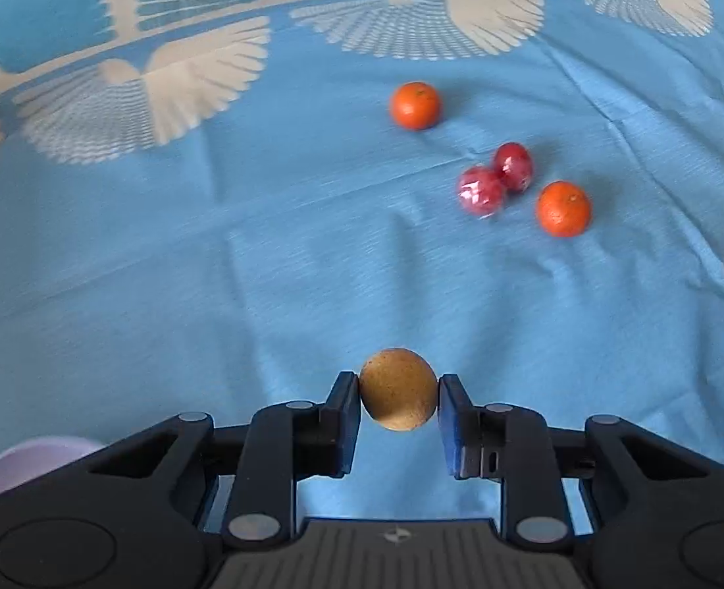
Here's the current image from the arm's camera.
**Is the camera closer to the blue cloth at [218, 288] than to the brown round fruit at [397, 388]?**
Nope

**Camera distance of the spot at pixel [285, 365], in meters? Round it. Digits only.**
0.27

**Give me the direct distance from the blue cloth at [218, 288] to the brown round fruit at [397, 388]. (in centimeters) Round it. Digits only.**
19

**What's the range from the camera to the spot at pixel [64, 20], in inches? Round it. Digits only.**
14

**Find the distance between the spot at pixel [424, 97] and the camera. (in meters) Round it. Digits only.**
0.33

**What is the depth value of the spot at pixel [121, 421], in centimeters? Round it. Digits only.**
26

